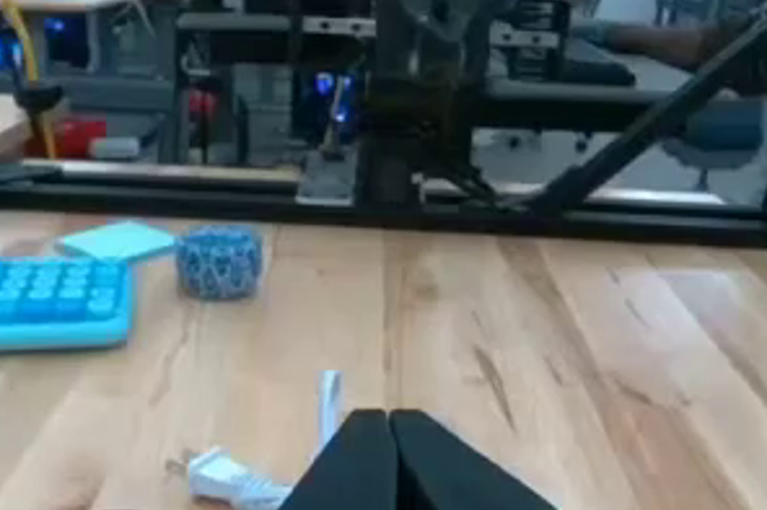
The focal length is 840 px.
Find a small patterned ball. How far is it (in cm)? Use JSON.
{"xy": [218, 249], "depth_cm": 57.6}
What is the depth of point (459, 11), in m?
0.572
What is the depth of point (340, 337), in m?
0.538
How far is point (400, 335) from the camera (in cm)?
54.3
